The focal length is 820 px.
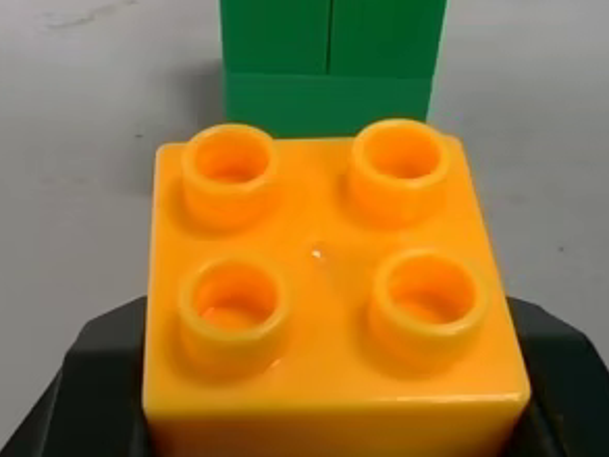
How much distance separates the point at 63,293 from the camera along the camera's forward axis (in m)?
0.11

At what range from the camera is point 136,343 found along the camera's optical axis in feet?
0.25

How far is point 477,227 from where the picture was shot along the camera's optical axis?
79mm

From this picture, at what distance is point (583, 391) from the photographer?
0.07m

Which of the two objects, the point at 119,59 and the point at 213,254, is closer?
the point at 213,254

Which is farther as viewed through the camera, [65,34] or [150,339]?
[65,34]

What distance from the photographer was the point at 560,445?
66mm

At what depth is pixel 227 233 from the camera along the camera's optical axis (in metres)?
0.08

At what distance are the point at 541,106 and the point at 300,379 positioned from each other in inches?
3.63

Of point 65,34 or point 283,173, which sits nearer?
point 283,173

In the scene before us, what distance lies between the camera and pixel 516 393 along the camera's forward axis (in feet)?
0.22

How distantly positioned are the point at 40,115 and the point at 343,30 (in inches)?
2.17

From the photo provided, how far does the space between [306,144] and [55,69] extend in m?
0.08

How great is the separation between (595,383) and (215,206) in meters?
0.04

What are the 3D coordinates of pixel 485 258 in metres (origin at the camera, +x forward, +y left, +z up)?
(0.077, -0.016, -0.003)

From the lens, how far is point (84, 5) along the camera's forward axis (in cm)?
16.1

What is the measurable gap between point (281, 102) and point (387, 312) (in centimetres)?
6.7

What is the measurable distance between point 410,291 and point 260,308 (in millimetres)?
13

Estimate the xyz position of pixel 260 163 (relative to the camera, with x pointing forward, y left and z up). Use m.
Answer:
(0.082, 0.004, 0.006)

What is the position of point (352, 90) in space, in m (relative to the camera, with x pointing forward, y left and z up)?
(0.127, -0.007, 0.021)

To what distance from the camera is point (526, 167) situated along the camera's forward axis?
134 mm
